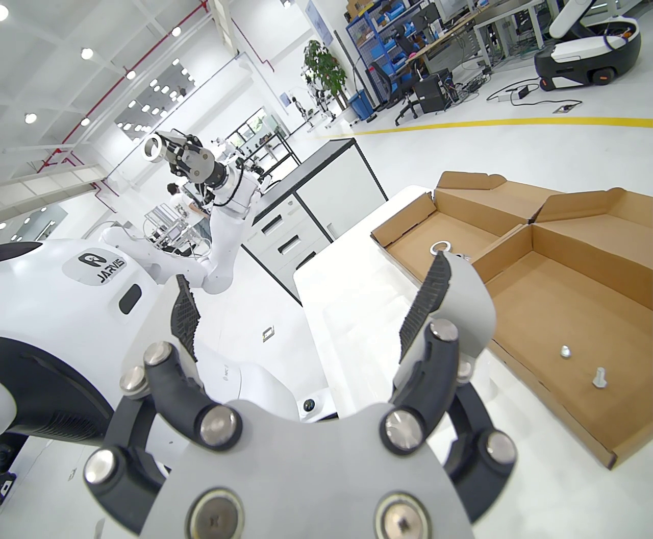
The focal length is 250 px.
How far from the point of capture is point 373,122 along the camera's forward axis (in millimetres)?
4590

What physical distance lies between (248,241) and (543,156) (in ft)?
6.77

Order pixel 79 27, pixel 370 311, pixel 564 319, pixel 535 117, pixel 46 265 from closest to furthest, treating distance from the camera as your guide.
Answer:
pixel 46 265 → pixel 564 319 → pixel 370 311 → pixel 535 117 → pixel 79 27

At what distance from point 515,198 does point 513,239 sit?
0.20 meters

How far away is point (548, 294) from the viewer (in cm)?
39.7

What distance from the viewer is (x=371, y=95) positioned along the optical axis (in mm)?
4289

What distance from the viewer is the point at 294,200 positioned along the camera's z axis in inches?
43.44

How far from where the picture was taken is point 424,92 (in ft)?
10.72

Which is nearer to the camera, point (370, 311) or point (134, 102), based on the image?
point (370, 311)

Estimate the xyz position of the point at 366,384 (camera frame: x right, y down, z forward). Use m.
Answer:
(0.103, 0.247, 0.488)

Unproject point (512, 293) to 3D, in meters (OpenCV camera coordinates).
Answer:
(0.369, 0.059, 0.437)

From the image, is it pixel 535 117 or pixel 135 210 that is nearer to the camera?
pixel 535 117

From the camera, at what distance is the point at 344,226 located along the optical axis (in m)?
1.22

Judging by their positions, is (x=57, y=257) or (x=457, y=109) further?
(x=457, y=109)

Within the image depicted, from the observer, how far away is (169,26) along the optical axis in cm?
437.6

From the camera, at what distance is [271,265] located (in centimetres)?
122.7

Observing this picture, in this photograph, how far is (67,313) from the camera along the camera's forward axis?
0.29m

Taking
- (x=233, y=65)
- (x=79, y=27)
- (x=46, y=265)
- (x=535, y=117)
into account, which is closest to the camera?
(x=46, y=265)

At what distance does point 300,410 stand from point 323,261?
1.824 ft

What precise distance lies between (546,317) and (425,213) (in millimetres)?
434

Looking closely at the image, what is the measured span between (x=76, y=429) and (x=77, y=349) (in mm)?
141

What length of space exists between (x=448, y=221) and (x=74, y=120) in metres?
7.21

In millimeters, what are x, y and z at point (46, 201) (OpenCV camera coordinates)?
(-5171, -1170, 4522)
